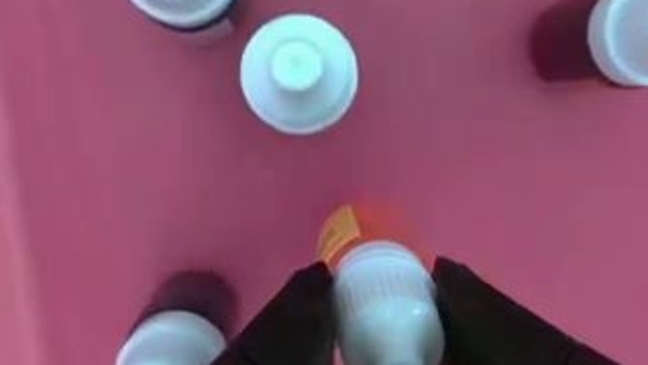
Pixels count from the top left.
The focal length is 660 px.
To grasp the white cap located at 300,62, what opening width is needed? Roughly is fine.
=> It's about 16 mm across.
